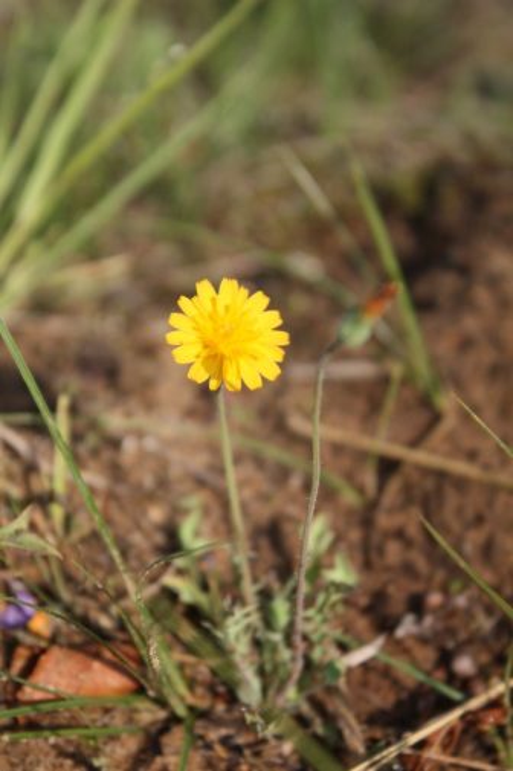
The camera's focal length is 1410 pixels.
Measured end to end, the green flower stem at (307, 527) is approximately 2.6 inches.
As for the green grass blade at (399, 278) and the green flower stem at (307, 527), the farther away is the green grass blade.
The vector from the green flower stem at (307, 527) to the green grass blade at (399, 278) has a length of 4.0 inches.
